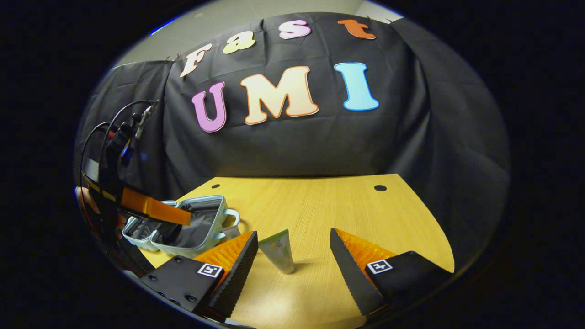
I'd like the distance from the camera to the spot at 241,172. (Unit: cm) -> roughly 82.6 centimetres
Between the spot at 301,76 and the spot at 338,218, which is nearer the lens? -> the spot at 338,218
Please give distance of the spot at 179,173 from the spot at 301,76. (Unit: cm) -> roughly 113.7 centimetres
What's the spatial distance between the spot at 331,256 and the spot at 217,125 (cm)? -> roughly 84.4 centimetres
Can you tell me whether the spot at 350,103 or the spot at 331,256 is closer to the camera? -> the spot at 331,256
